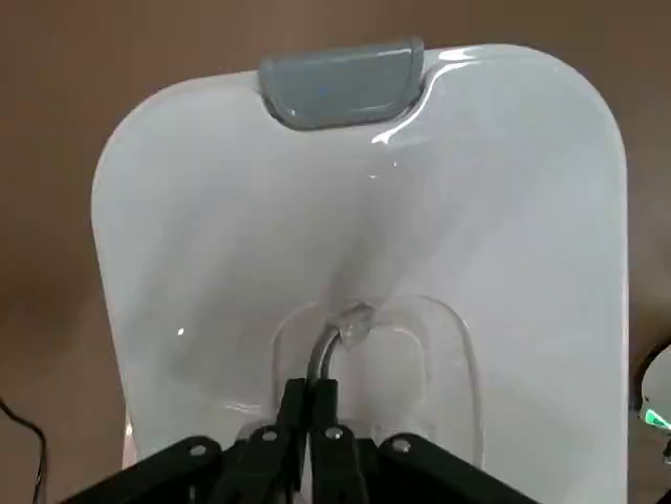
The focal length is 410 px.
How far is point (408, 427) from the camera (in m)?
0.18
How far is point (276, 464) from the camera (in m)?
0.10
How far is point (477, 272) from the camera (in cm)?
17.8
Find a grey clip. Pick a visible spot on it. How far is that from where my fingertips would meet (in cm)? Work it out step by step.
Where the fingertips would meet: pixel (314, 396), depth ≈ 15.6 cm
Grey clip: pixel (358, 84), depth ≈ 15.9 cm
Ahead = object depth − fingertip depth = 15.9 − 15.6 = 0.3 cm
Right of the fingertips ≈ 1.7 cm
Down from the fingertips ≈ -12.1 cm
Distance = √(ahead² + right² + down²) = √(0.3² + 1.7² + (-12.1)²) = 12.2 cm
